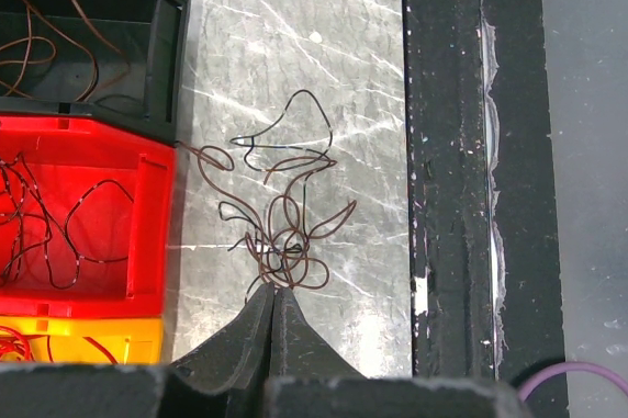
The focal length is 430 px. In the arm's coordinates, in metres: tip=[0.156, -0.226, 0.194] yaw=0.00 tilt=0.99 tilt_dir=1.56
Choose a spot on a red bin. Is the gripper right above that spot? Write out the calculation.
Red bin: pixel (155, 232)
Where the gripper would land: (282, 293)
Offset right in the picture ≈ -0.089 m
Offset up in the picture ≈ 0.041 m
Picture right, in the arm's axes = (cos(yaw), sin(yaw)) = (cos(0.00), sin(0.00)) = (1.000, 0.000)
Picture up, in the arm's axes = (-sin(yaw), cos(yaw)) = (0.000, 1.000)
Move = offset right × picture right + offset up × picture up = -0.089 × (1.000, 0.000) + 0.041 × (0.000, 1.000) = (-0.089, 0.041) m
Target = tip + move = (0.156, -0.226) + (-0.089, 0.041) = (0.067, -0.185) m
Length of the move = √((-0.089)² + 0.041²) = 0.098 m
Lined up (within 0.02 m)? 0.098 ≥ 0.02, so no
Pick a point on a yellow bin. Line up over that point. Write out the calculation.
Yellow bin: pixel (54, 332)
Where the gripper would land: (282, 293)
Offset right in the picture ≈ -0.133 m
Offset up in the picture ≈ -0.025 m
Picture right, in the arm's axes = (cos(yaw), sin(yaw)) = (cos(0.00), sin(0.00)) = (1.000, 0.000)
Picture up, in the arm's axes = (-sin(yaw), cos(yaw)) = (0.000, 1.000)
Move = offset right × picture right + offset up × picture up = -0.133 × (1.000, 0.000) + (-0.025) × (0.000, 1.000) = (-0.133, -0.025) m
Target = tip + move = (0.156, -0.226) + (-0.133, -0.025) = (0.023, -0.251) m
Length of the move = √((-0.133)² + (-0.025)²) = 0.135 m
Lined up to begin with (within 0.02 m)? 0.135 ≥ 0.02, so no
